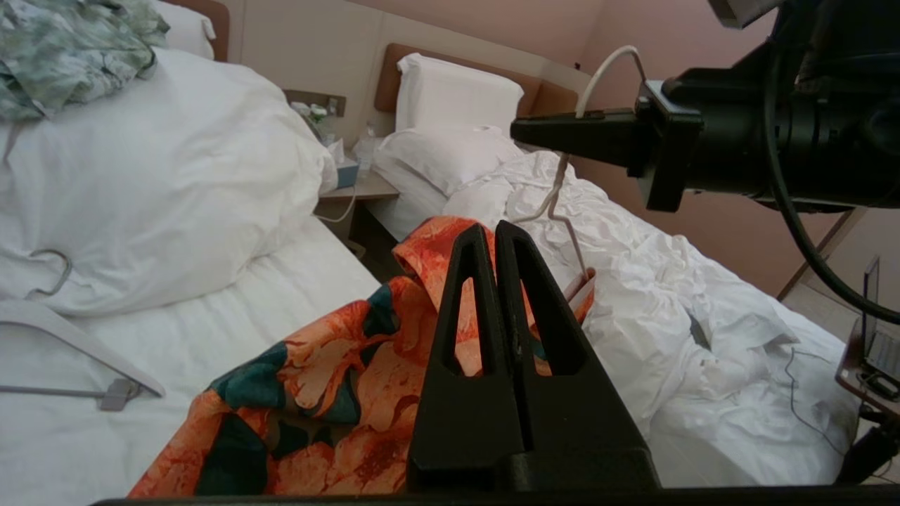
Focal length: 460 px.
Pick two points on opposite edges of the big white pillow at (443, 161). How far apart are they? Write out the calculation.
Actual size: about 56.0 cm
Edge pixels: (375, 161), (506, 161)
Size in pixels = 506 - 375 = 131 px
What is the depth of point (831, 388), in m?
1.302
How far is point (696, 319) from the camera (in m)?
1.339
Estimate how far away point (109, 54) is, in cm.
78.5
